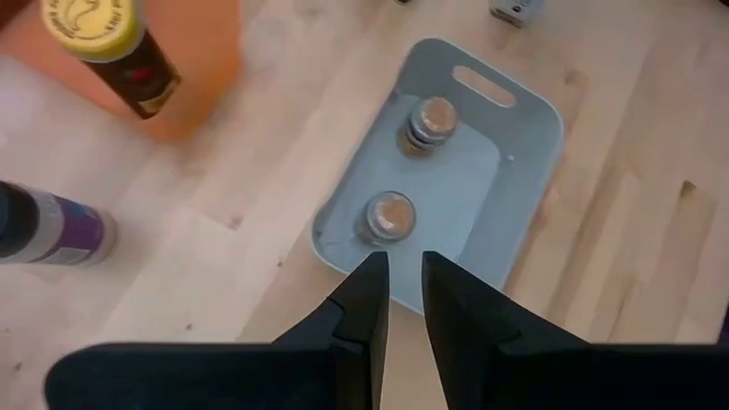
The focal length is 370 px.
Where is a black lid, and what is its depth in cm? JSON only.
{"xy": [18, 208], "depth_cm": 19.6}
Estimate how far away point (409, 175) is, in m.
0.344
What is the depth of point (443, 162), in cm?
35.2
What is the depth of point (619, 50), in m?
0.414
